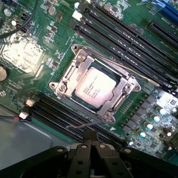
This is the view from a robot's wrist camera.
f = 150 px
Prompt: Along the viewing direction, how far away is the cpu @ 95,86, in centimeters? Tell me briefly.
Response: In this image, the depth of the cpu @ 95,86 is roughly 18.2 centimeters.

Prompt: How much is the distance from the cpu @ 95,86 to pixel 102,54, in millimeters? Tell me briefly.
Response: Measured point to point, the cpu @ 95,86 and pixel 102,54 are 41 millimeters apart.

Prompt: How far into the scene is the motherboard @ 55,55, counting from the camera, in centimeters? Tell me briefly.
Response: The camera is separated from the motherboard @ 55,55 by 17.8 centimeters.

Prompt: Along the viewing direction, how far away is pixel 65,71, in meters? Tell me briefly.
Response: The depth of pixel 65,71 is 0.180 meters.

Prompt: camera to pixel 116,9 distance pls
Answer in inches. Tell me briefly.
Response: The z-distance from the camera to pixel 116,9 is 6.6 inches.

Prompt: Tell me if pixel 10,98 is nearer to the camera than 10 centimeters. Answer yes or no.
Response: no

